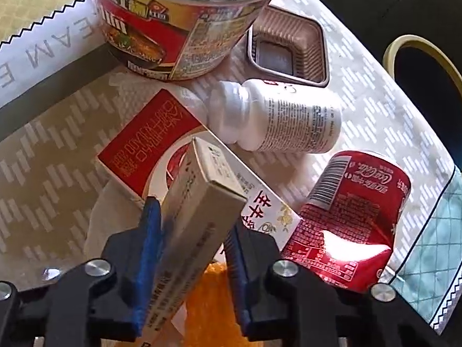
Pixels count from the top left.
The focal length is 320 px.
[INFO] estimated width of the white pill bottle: 1.7in
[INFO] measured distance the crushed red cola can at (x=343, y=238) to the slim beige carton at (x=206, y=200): 4.8in
